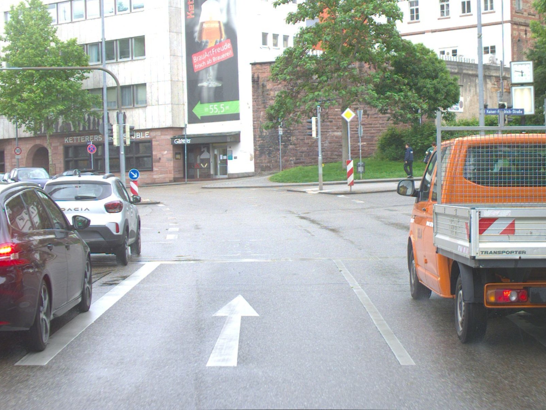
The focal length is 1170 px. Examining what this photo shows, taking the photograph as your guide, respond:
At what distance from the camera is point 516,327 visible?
31.6 ft

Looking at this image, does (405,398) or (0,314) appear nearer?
(405,398)

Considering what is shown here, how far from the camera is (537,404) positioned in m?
8.16

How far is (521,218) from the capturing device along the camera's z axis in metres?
11.1

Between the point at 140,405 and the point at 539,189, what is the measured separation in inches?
192

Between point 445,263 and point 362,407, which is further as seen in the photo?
point 445,263

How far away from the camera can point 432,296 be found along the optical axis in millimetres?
13381

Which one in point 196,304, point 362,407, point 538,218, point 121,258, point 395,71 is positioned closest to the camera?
point 362,407

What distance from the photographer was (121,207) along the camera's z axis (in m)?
18.6

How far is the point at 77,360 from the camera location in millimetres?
9789

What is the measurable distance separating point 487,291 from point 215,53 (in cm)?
7174

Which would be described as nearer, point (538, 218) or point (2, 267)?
point (2, 267)

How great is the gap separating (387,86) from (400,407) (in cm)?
5920

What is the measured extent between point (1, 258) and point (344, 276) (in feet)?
27.5

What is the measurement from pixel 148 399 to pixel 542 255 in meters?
3.21

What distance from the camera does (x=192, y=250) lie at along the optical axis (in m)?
22.1

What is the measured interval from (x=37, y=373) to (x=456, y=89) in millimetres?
56303

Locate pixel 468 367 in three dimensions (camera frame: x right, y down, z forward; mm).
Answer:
(1595, 1319, 9545)

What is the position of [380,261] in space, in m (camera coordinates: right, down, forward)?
(1.77, 0.93, 19.31)

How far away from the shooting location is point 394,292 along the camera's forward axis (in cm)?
1494

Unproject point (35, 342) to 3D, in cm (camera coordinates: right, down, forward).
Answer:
(-191, 109, 942)

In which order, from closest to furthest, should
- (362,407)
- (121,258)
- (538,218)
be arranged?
(362,407), (538,218), (121,258)

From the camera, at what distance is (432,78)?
211 ft
